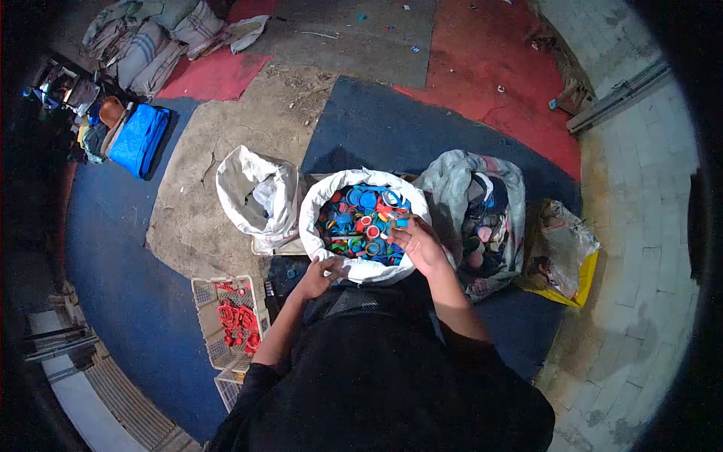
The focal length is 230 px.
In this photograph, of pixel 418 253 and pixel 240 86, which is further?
pixel 240 86

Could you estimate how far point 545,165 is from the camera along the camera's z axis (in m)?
1.01

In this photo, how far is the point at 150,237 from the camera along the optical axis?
1.46 meters

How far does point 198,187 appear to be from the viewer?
145.7 centimetres

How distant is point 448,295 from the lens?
445mm

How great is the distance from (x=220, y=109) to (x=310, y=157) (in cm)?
92.7

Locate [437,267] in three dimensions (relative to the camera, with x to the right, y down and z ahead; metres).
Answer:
(0.172, 0.083, 0.451)

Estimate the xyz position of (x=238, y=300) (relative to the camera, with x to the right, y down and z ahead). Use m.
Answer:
(-0.566, 0.358, 0.998)

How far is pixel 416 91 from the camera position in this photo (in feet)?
5.04

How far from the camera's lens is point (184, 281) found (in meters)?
1.48

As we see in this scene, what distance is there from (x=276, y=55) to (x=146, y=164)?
4.870ft

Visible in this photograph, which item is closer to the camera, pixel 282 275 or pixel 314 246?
pixel 314 246

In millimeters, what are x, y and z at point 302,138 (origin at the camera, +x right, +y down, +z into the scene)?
(-347, -595, 1451)

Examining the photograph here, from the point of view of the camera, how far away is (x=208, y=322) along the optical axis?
0.90 meters

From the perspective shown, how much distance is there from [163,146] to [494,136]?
2.76m

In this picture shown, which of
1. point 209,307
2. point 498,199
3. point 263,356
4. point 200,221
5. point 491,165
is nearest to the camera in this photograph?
point 263,356

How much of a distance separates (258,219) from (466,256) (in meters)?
0.75

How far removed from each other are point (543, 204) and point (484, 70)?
1.60 meters

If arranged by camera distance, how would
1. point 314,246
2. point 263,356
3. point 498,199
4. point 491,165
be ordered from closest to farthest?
1. point 263,356
2. point 314,246
3. point 491,165
4. point 498,199

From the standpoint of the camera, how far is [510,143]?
1447mm

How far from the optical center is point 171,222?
1.45 meters

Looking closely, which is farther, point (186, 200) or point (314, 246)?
point (186, 200)

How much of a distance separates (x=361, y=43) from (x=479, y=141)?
1.34m
